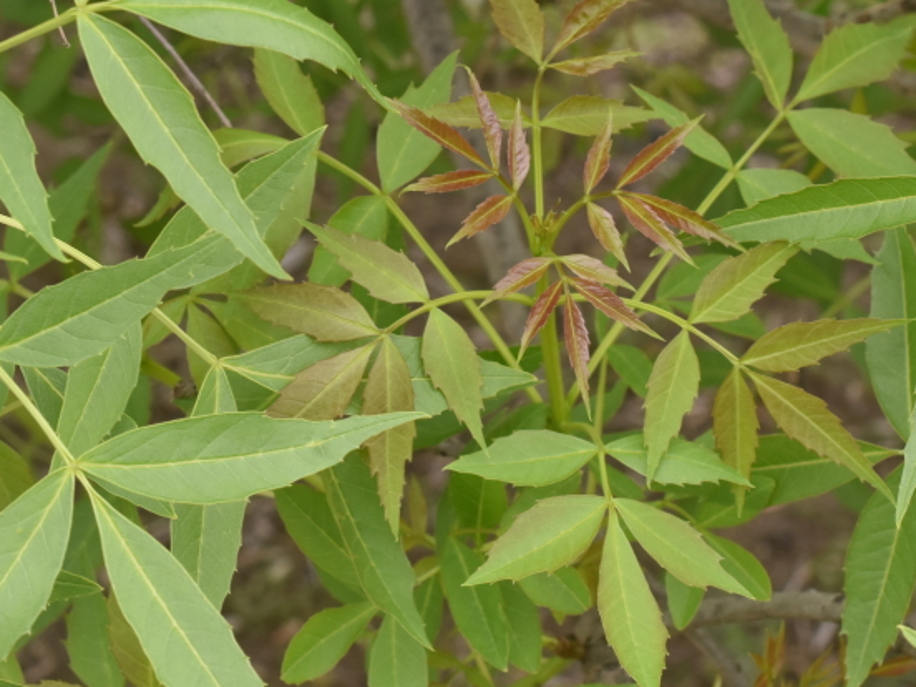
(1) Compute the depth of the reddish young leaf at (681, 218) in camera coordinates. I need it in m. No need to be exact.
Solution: 0.29m
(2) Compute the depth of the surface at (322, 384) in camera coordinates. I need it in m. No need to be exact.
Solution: 0.29m
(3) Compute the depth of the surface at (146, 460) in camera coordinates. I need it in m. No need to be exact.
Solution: 0.26m
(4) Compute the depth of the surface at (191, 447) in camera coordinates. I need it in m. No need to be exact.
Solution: 0.26m
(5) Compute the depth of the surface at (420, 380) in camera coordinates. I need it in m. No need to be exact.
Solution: 0.30m
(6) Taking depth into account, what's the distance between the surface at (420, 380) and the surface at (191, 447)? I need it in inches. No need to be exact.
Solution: 2in
